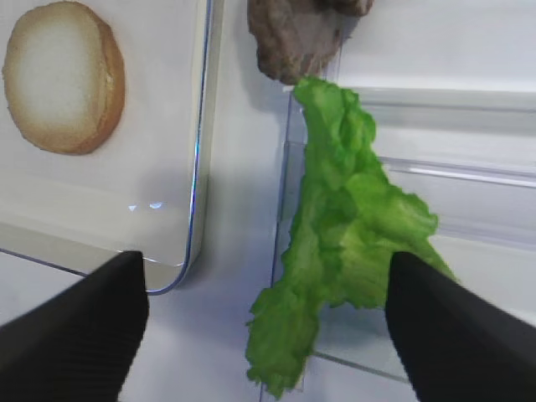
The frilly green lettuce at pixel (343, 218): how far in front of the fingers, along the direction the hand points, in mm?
~17 millimetres

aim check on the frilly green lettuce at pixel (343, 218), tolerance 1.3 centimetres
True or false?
false

